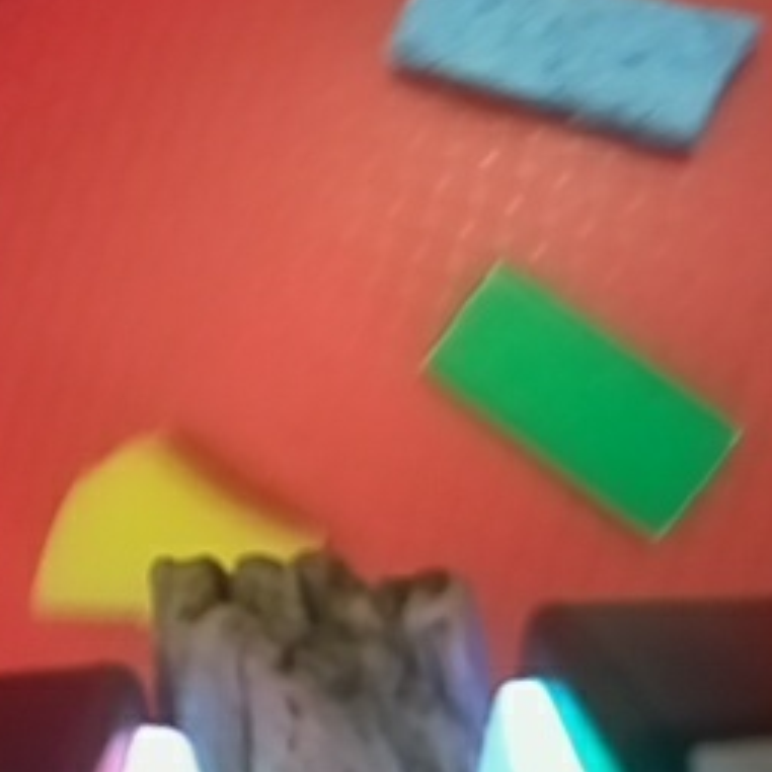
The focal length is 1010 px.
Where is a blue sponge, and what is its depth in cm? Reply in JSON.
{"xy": [618, 59], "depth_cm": 21.1}
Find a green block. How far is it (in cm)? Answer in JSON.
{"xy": [545, 372], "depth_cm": 21.6}
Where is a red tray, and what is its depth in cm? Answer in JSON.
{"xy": [77, 180], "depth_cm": 25.0}
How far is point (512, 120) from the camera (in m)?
0.23
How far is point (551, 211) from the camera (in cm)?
22.8
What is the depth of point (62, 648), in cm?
25.3
